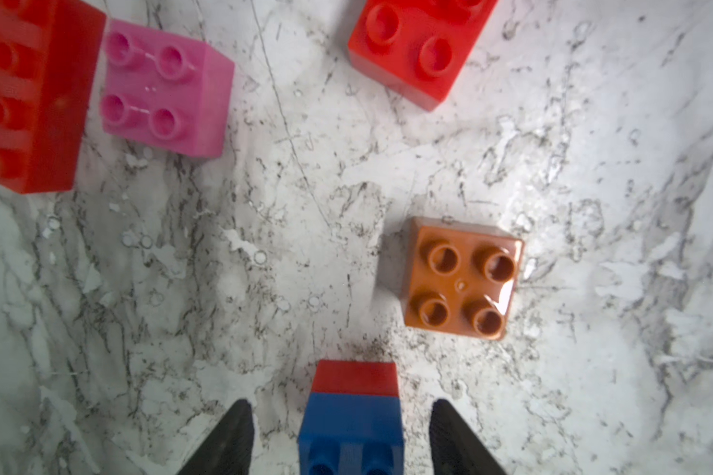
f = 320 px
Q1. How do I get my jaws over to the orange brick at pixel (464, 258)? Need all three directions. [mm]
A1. right 38 mm, up 39 mm, forward 20 mm

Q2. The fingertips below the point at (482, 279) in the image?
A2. yes

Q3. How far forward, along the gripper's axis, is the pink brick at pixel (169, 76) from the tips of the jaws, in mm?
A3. 38 mm

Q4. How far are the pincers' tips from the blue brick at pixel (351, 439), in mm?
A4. 8 mm

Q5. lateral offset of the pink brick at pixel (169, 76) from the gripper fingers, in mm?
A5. left 47 mm

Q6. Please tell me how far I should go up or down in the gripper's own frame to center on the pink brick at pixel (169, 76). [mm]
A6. up 84 mm

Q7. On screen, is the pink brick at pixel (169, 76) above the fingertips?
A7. yes

